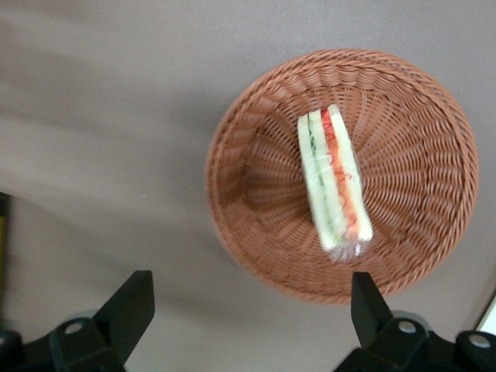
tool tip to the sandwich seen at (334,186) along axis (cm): 16
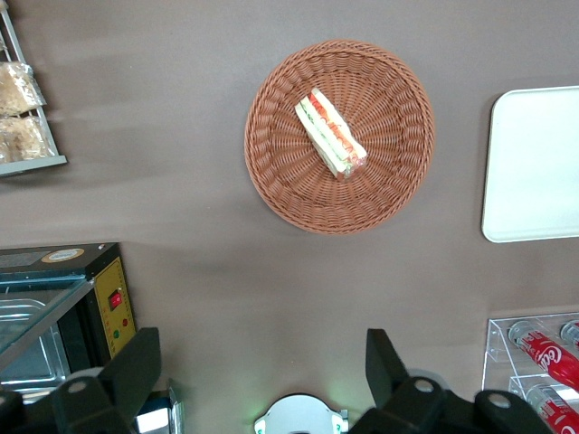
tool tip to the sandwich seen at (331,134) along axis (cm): 35
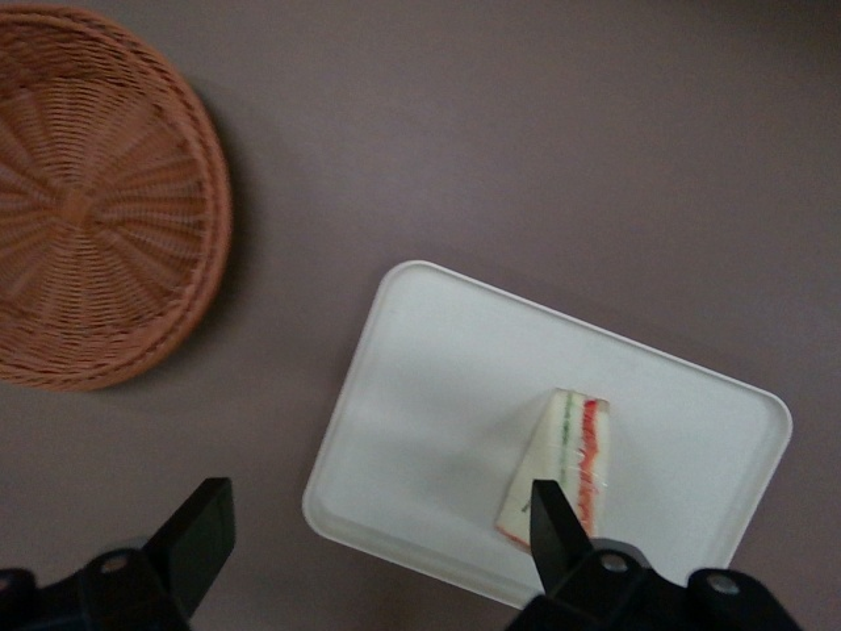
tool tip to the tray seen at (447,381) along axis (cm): 28
